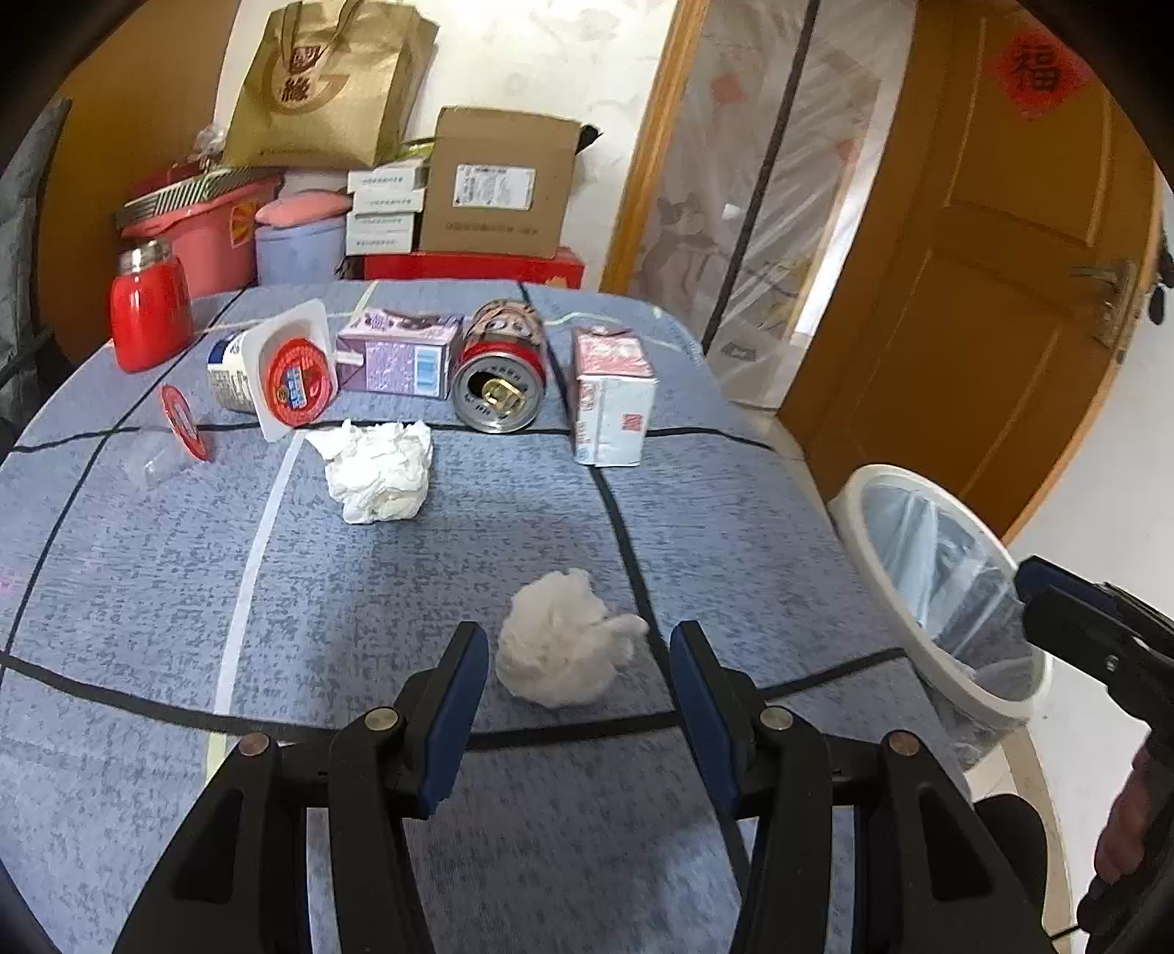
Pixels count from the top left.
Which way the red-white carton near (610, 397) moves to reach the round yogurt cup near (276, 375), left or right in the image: left.
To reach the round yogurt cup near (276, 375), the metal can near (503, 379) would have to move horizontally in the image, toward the left.
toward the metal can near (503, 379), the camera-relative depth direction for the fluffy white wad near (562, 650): farther
